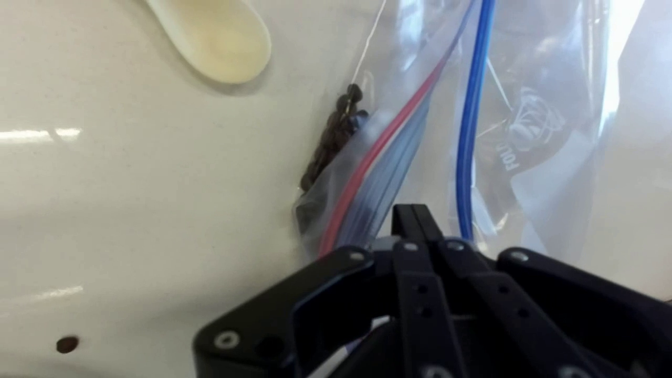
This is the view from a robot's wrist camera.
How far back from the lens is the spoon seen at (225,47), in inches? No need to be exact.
Looks like 7in.
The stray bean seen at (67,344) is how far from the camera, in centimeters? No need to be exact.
It's about 18cm away.
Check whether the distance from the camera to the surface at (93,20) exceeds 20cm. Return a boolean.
false
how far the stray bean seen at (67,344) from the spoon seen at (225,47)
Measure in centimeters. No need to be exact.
I get 15cm.
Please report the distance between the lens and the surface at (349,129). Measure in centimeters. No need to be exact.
21cm.
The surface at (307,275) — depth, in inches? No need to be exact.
Somewhere near 4in.
